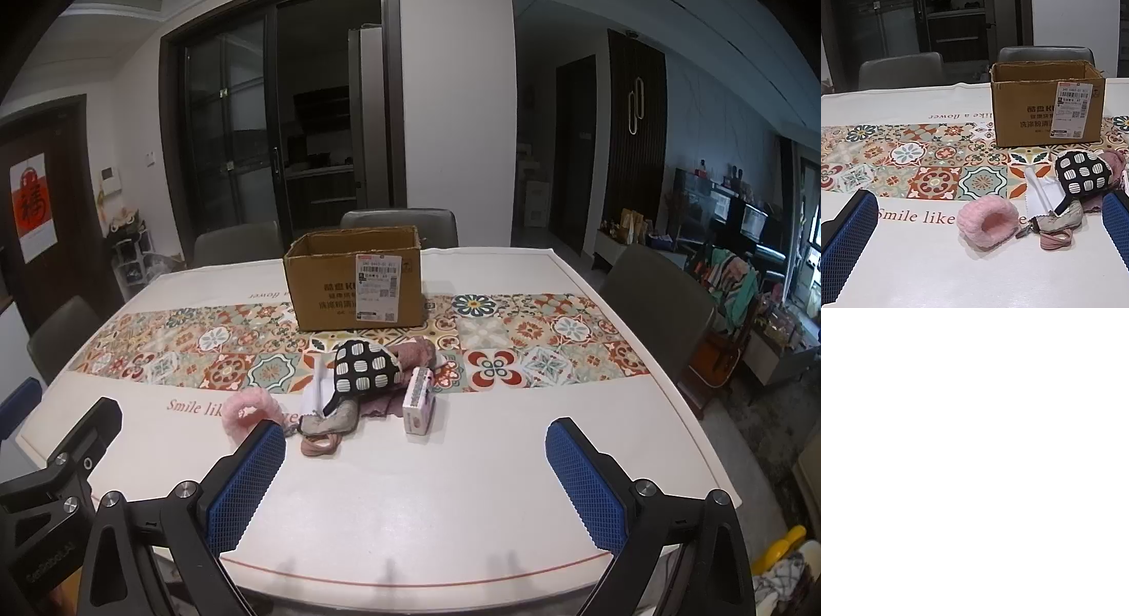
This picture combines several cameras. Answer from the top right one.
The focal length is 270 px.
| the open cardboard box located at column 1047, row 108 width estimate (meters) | 0.23 |
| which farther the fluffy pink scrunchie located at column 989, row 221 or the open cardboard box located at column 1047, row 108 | open cardboard box |
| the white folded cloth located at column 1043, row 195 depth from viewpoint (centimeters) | 42 |
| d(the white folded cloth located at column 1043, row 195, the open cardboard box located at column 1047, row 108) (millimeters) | 192 |
